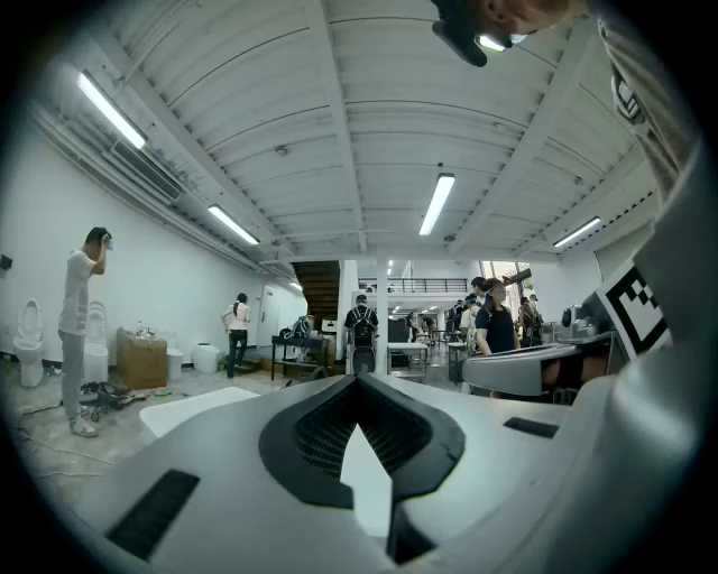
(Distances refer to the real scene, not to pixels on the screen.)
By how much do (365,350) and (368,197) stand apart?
2149 mm

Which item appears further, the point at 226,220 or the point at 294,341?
the point at 294,341

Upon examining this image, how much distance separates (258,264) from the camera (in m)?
4.062

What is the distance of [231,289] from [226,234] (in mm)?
1350

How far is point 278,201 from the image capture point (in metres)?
2.267

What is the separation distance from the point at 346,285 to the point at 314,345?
1.649 m

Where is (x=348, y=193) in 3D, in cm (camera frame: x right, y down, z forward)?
(-15.0, -131.0, 216.7)

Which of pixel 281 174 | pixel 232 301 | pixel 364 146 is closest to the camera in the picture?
pixel 364 146

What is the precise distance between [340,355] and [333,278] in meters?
2.058

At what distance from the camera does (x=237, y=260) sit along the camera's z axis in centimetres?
363.5

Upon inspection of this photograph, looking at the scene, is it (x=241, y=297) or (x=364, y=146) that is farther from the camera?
(x=241, y=297)

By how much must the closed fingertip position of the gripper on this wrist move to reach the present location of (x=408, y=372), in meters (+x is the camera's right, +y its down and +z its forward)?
(0.941, 1.580, 2.845)

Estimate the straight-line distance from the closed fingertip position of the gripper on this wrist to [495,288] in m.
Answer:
1.647

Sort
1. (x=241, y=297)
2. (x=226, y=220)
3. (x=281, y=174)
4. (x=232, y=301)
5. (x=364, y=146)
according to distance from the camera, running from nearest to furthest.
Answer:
1. (x=364, y=146)
2. (x=281, y=174)
3. (x=226, y=220)
4. (x=241, y=297)
5. (x=232, y=301)

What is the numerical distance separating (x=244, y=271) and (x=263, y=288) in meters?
0.946

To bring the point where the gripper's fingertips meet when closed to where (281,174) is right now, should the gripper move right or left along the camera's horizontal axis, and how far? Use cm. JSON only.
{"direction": "left", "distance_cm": 99.5}

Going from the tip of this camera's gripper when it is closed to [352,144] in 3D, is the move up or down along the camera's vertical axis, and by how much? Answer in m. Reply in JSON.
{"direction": "up", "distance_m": 1.547}

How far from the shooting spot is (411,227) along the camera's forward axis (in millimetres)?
2892

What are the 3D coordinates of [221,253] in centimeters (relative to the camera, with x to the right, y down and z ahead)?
(-309.4, -75.6, 315.5)

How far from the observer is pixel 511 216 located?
7.337 feet

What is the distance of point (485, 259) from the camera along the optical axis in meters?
3.424

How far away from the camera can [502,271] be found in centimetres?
518.1

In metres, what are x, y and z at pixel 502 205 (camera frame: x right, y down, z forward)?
(2.257, -1.295, 2.045)

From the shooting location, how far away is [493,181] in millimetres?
1650

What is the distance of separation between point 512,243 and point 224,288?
6749 millimetres

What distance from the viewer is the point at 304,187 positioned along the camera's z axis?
80.46 inches

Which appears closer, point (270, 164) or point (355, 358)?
point (270, 164)
